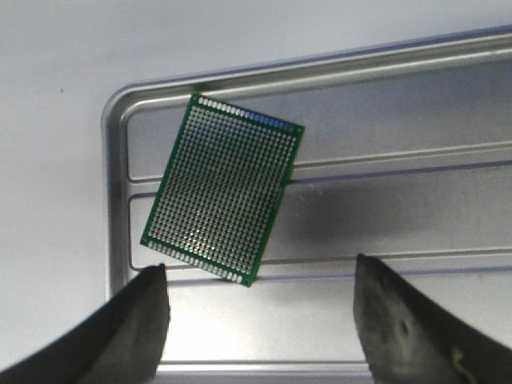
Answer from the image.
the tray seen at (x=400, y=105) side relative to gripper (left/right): Right
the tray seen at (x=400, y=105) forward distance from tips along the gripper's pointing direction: 0.074 metres
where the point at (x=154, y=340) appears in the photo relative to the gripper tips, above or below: Below
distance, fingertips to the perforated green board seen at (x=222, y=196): 0.076 metres
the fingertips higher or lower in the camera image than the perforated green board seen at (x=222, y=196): Lower
